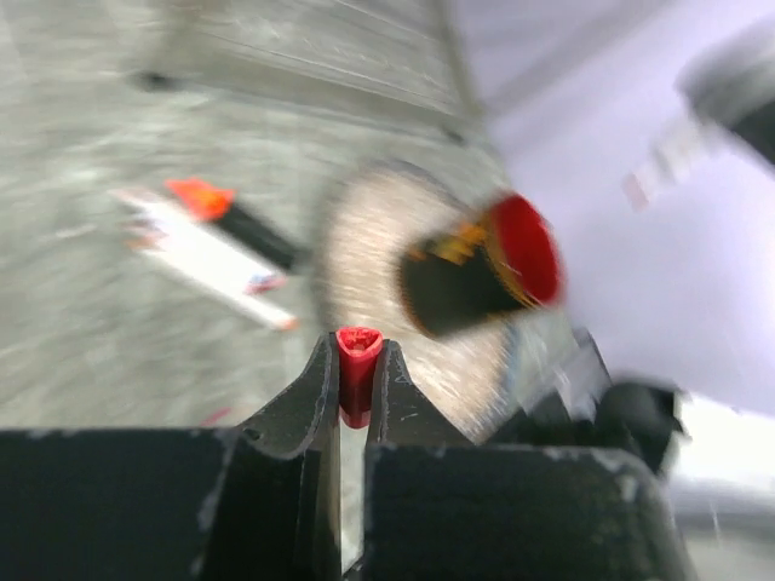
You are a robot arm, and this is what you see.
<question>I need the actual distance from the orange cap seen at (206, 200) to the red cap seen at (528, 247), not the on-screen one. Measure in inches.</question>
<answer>Best guess: 10.7 in.</answer>
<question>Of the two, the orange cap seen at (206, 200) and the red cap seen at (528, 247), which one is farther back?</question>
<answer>My answer is the red cap.</answer>
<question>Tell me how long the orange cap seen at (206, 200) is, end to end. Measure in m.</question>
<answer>It comes to about 0.039 m.</answer>
